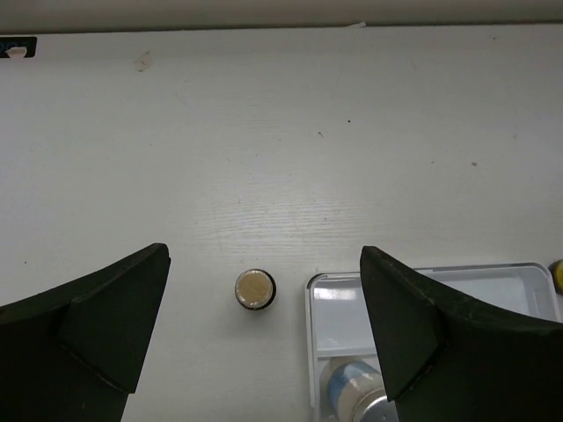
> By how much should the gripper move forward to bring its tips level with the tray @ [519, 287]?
The tray @ [519, 287] is 111 mm ahead.
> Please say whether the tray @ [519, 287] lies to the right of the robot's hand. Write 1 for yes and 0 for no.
1
